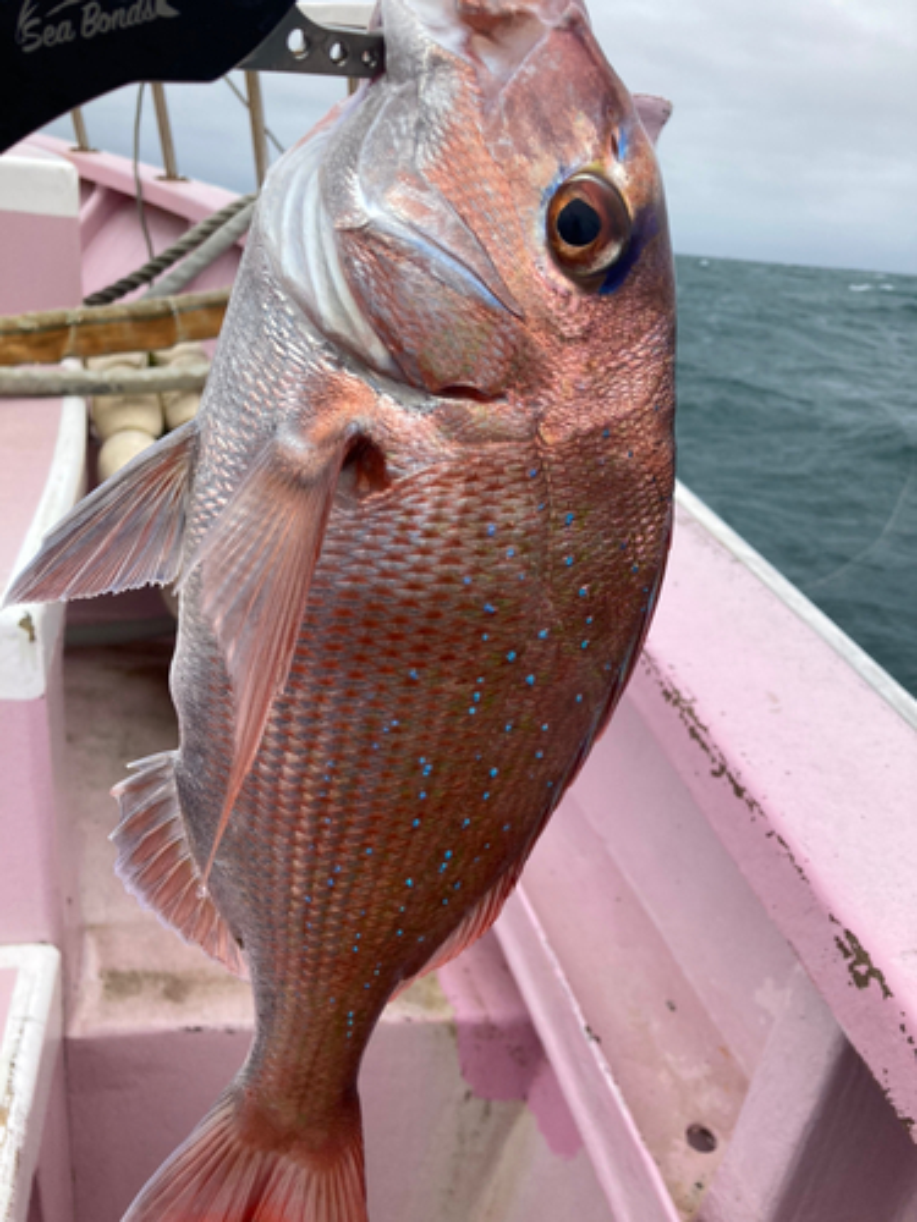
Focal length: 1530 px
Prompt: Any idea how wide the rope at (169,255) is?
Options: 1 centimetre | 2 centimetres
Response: 2 centimetres

